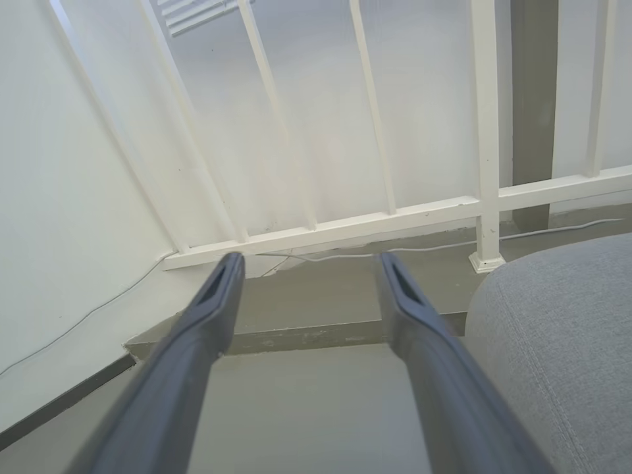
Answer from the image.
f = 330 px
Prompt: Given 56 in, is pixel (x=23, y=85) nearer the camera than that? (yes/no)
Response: yes

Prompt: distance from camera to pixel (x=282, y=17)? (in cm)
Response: Looks like 76.4 cm.

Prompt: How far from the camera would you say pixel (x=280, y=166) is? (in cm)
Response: That's 95.8 cm.

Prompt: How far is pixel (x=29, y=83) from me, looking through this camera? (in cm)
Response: I'd estimate 63.4 cm.

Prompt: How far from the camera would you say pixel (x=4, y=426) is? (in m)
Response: Roughly 0.749 m.

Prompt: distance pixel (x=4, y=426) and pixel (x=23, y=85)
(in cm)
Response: I get 84.9 cm.

